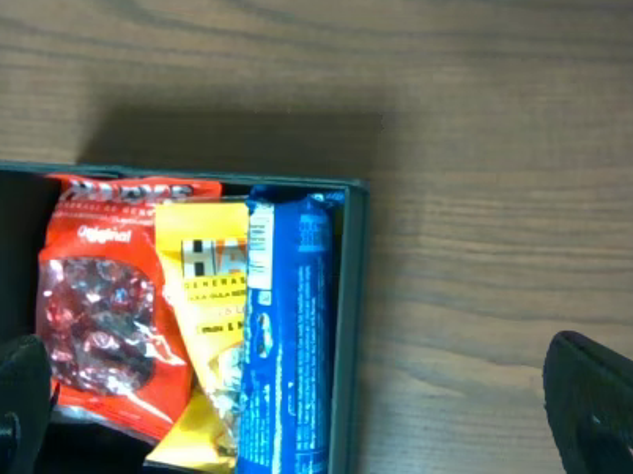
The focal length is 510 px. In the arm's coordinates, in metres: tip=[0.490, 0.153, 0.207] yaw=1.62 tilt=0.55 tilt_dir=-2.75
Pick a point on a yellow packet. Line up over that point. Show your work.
Yellow packet: pixel (202, 229)
Going straight down, the gripper lands at: (359, 285)
Error right in the image: about -0.084 m
Error up in the image: about 0.028 m
Image right, in the arm's axes = (cos(yaw), sin(yaw)) = (cos(1.62), sin(1.62)) = (-0.049, 0.999)
Image up, in the arm's axes = (-sin(yaw), cos(yaw)) = (-0.999, -0.049)
Move = error right * image right + error up * image up = -0.084 * (-0.049, 0.999) + 0.028 * (-0.999, -0.049) = (-0.024, -0.085) m
New position = tip + move = (0.490, 0.153) + (-0.024, -0.085) = (0.466, 0.068) m
Distance to move = sqrt((-0.024)^2 + (-0.085)^2) = 0.088 m
Lined up to begin with (within 0.02 m)? 0.088 >= 0.02, so no
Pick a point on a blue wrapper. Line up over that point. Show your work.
Blue wrapper: pixel (288, 358)
Going straight down, the gripper lands at: (359, 285)
Error right in the image: about -0.030 m
Error up in the image: about -0.031 m
Image right, in the arm's axes = (cos(yaw), sin(yaw)) = (cos(1.62), sin(1.62)) = (-0.049, 0.999)
Image up, in the arm's axes = (-sin(yaw), cos(yaw)) = (-0.999, -0.049)
Move = error right * image right + error up * image up = -0.030 * (-0.049, 0.999) + (-0.031) * (-0.999, -0.049) = (0.032, -0.028) m
New position = tip + move = (0.490, 0.153) + (0.032, -0.028) = (0.522, 0.125) m
Distance to move = sqrt(0.032^2 + (-0.028)^2) = 0.043 m
Lined up to begin with (within 0.02 m)? 0.043 >= 0.02, so no
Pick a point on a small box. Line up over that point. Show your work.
Small box: pixel (19, 191)
Going straight down, the gripper lands at: (359, 285)
Error right in the image: about -0.189 m
Error up in the image: about 0.049 m
Image right, in the arm's axes = (cos(yaw), sin(yaw)) = (cos(1.62), sin(1.62)) = (-0.049, 0.999)
Image up, in the arm's axes = (-sin(yaw), cos(yaw)) = (-0.999, -0.049)
Move = error right * image right + error up * image up = -0.189 * (-0.049, 0.999) + 0.049 * (-0.999, -0.049) = (-0.040, -0.191) m
New position = tip + move = (0.490, 0.153) + (-0.040, -0.191) = (0.450, -0.038) m
Distance to move = sqrt((-0.040)^2 + (-0.191)^2) = 0.195 m
Lined up to begin with (within 0.02 m)? 0.195 >= 0.02, so no
